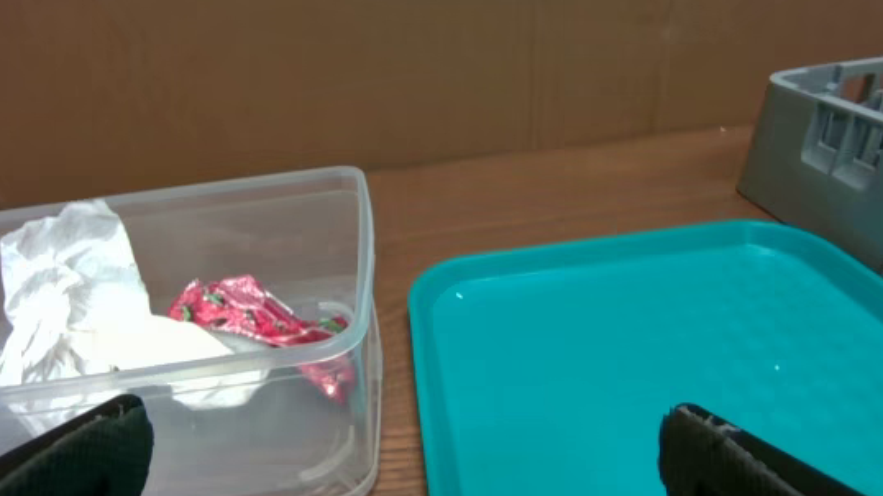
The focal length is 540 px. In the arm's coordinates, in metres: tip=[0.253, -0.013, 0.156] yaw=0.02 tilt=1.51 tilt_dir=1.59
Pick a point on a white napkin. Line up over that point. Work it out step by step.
White napkin: pixel (87, 327)
Where the gripper would land: below the picture
Error right in the picture: about -0.203 m
Error up in the picture: about 0.183 m
Picture right, in the arm's axes = (cos(yaw), sin(yaw)) = (cos(0.02), sin(0.02)) = (1.000, 0.020)
Picture up, in the arm's axes = (-sin(yaw), cos(yaw)) = (-0.020, 1.000)
Move = error right * picture right + error up * picture up = -0.203 * (1.000, 0.020) + 0.183 * (-0.020, 1.000) = (-0.207, 0.179) m
Goal = tip + move = (0.253, -0.013) + (-0.207, 0.179) = (0.046, 0.166) m
Distance to move = sqrt((-0.207)^2 + 0.179^2) = 0.274 m
Lined up to begin with (within 0.02 m)? 0.274 >= 0.02, so no
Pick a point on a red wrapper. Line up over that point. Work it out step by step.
Red wrapper: pixel (230, 306)
Where the gripper would land: below the picture
Error right in the picture: about -0.128 m
Error up in the picture: about 0.215 m
Picture right, in the arm's axes = (cos(yaw), sin(yaw)) = (cos(0.02), sin(0.02)) = (1.000, 0.020)
Picture up, in the arm's axes = (-sin(yaw), cos(yaw)) = (-0.020, 1.000)
Move = error right * picture right + error up * picture up = -0.128 * (1.000, 0.020) + 0.215 * (-0.020, 1.000) = (-0.132, 0.212) m
Goal = tip + move = (0.253, -0.013) + (-0.132, 0.212) = (0.121, 0.199) m
Distance to move = sqrt((-0.132)^2 + 0.212^2) = 0.250 m
Lined up to begin with (within 0.02 m)? 0.250 >= 0.02, so no
